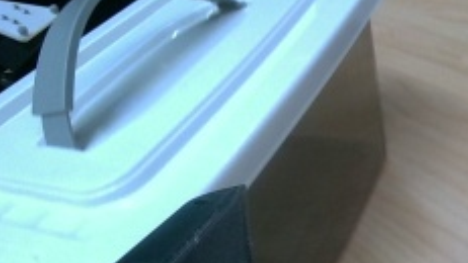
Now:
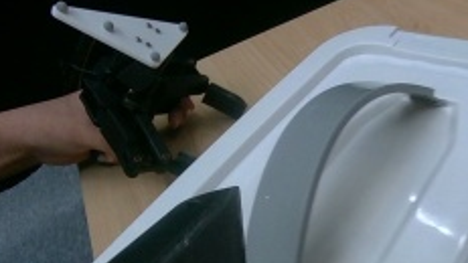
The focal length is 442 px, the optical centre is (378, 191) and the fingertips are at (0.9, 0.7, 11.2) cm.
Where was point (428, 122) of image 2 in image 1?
[224, 16]
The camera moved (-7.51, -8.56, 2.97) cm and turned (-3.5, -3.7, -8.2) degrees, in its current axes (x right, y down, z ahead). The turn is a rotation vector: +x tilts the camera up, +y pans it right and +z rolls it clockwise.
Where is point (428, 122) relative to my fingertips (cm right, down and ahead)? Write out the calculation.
Same point in image 1: (224, 16)
Lens distortion: small
Without the rotation = (224, 16) rotated by (3.5, 3.7, 8.2) degrees = (280, -31)
Parallax in y = -31 - 122 = -153 px
Pixels from centre = -31 - 191 = -222 px
Depth = (focal length * move down - pixels from centre * move ahead) / parallax = (442 * (-8.56) - (-222) * 2.97) / (-153) = (-3783.52 - (-659.34)) / (-153) = -3124.18 / (-153) = 20.4 cm
Right of the camera = (x - centre x) * depth / focal length = (428 - 378) * 20.4 / 442 = 2.3 cm
Down from the camera = (y - centre y) * depth / focal length = (122 - 191) * 20.4 / 442 = -3.2 cm
Offset = (right, down, depth) - fingertips = (2.3, -3.2, 20.4) - (0.9, 0.7, 11.2) = (1.4, -3.9, 9.2) cm
Between the fingers? no
